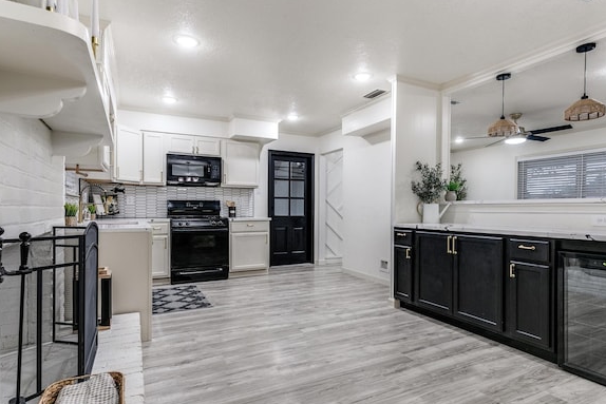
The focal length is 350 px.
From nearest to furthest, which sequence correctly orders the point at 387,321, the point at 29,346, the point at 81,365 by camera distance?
1. the point at 81,365
2. the point at 29,346
3. the point at 387,321

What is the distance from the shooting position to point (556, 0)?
240 centimetres

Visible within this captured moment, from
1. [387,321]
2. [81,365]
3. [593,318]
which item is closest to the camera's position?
[81,365]

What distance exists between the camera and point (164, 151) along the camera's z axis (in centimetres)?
539

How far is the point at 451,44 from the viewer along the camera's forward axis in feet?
10.3

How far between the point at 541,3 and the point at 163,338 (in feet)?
12.7

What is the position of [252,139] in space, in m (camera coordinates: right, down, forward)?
(-0.84, -1.05, 5.92)

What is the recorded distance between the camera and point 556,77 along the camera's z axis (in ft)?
12.7

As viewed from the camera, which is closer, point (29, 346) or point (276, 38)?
point (29, 346)

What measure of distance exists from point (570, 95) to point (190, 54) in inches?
187

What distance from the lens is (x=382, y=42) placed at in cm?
313

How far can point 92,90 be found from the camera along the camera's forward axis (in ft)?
4.05

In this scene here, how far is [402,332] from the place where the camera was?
9.95 feet

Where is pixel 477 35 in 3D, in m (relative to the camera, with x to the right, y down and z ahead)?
(1.49, -1.43, 2.94)

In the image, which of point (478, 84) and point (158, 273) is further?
point (158, 273)

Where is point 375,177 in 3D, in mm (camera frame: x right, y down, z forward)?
(1066, -357, 5102)

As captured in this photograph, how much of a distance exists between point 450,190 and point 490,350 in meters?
1.80

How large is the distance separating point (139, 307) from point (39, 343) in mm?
1693

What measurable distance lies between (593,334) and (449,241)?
48.7 inches

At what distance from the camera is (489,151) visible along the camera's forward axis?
24.8ft

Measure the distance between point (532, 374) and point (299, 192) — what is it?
5116mm

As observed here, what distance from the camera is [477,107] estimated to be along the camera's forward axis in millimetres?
5096

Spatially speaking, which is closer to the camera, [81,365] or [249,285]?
[81,365]
